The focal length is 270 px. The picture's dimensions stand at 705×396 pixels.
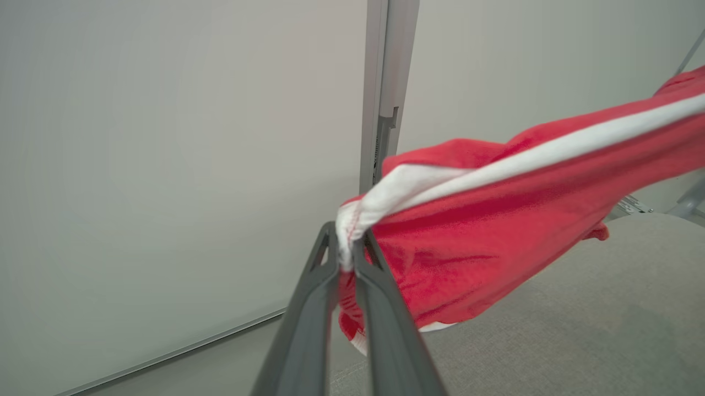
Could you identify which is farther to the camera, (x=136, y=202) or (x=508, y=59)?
(x=508, y=59)

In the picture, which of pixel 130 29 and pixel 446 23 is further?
pixel 446 23

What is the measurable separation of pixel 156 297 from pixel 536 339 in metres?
0.545

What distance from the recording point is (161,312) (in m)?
0.452

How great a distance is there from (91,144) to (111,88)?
6.6 cm

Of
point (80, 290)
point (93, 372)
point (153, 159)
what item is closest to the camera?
point (153, 159)

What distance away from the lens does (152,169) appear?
0.318 meters

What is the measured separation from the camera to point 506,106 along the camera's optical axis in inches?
22.17

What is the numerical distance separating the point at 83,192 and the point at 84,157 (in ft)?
0.148

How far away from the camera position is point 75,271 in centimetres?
34.2

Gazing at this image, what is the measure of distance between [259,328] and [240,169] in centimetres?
35.9

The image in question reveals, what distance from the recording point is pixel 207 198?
0.373 m

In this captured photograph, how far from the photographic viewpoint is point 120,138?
28.4 cm

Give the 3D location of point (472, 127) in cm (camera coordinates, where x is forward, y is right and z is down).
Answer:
(54.9, 25.0, -16.6)

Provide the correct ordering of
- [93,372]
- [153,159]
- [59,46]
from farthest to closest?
[93,372]
[153,159]
[59,46]

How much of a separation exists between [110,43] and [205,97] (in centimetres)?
9.0

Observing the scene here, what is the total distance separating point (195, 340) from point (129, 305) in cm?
17.0

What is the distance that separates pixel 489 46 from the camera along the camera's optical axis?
0.446 metres

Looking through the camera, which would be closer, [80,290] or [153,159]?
[153,159]

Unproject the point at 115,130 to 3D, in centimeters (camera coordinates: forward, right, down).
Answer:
(27.8, -25.1, -8.3)

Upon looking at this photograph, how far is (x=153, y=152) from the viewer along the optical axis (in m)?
0.308

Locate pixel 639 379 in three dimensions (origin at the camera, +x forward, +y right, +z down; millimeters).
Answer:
(253, 297, 177)

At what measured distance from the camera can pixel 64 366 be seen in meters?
0.420
